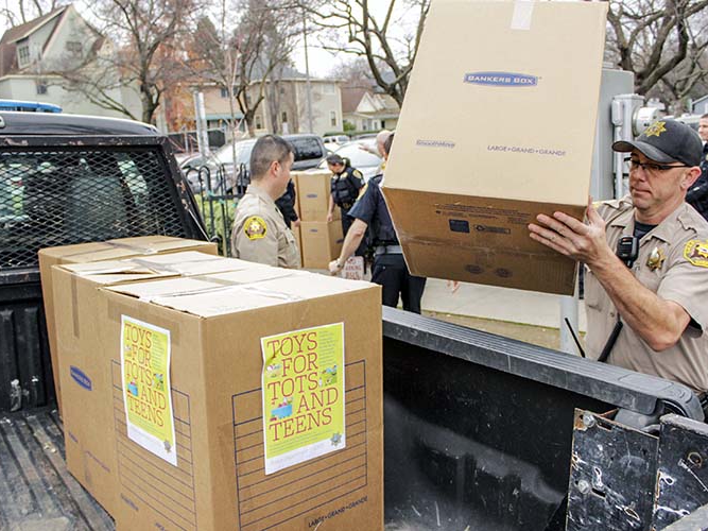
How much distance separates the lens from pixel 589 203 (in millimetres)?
1969

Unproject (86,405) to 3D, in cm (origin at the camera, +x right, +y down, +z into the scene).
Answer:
(-81, 42, 208)

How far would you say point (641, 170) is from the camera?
7.98ft

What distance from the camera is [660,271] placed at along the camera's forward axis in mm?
2387

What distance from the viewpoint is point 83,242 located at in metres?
2.94

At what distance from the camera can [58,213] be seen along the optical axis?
2.95 meters

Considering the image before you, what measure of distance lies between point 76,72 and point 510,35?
102 feet

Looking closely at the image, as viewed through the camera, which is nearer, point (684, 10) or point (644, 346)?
point (644, 346)

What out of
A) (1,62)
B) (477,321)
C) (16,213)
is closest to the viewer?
(16,213)

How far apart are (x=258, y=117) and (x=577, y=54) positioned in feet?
207

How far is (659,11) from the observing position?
10.5 m

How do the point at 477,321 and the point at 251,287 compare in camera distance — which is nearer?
the point at 251,287

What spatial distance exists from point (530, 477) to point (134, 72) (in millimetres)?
28239

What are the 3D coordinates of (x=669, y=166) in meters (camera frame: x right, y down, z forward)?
(1.10, -0.35, 2.39)

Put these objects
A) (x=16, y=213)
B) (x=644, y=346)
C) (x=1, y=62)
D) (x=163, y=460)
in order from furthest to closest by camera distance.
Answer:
(x=1, y=62) → (x=16, y=213) → (x=644, y=346) → (x=163, y=460)

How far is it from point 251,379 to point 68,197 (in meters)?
1.80

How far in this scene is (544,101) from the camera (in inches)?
74.4

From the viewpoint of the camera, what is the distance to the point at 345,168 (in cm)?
916

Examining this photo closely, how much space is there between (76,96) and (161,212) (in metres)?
37.5

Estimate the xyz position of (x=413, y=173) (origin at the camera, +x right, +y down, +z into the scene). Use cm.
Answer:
(17, -27, 199)

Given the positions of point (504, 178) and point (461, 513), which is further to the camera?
point (461, 513)

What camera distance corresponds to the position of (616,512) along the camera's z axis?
1634mm

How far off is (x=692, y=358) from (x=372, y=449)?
1.18 meters
